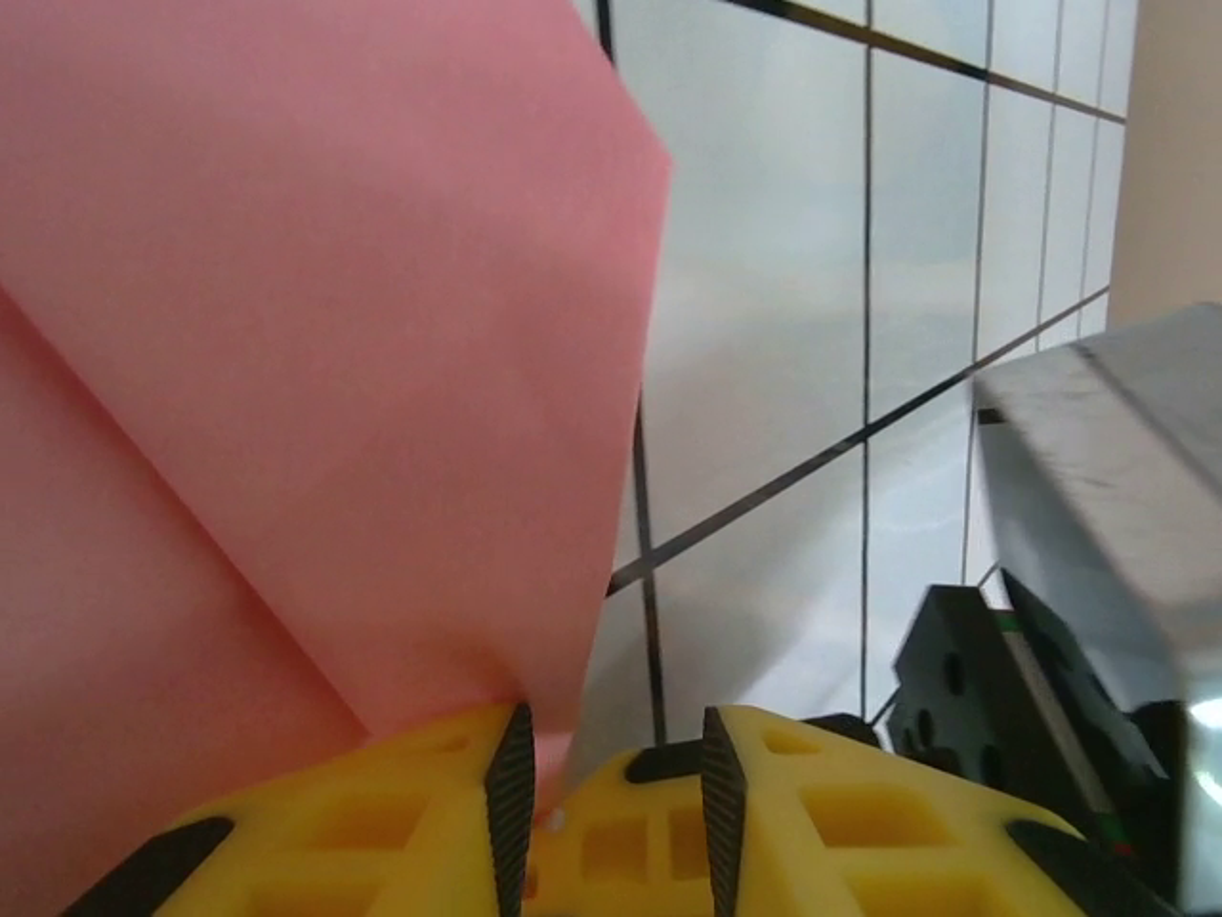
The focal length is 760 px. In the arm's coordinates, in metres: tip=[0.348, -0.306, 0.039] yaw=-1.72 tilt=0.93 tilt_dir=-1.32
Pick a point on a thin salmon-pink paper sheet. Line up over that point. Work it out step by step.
Thin salmon-pink paper sheet: pixel (329, 247)
Where the gripper would land: (491, 686)
Error right in the picture: about -0.022 m
Error up in the picture: about 0.059 m
Picture right, in the arm's axes = (cos(yaw), sin(yaw)) = (cos(-1.72), sin(-1.72)) = (-0.149, -0.989)
Picture up, in the arm's axes = (-sin(yaw), cos(yaw)) = (0.989, -0.149)
Move = error right * picture right + error up * picture up = -0.022 * (-0.149, -0.989) + 0.059 * (0.989, -0.149) = (0.062, 0.013) m
Target = tip + move = (0.348, -0.306) + (0.062, 0.013) = (0.410, -0.293) m
Distance to move = sqrt(0.062^2 + 0.013^2) = 0.063 m
Already lined up (within 0.02 m)? 0.063 >= 0.02, so no
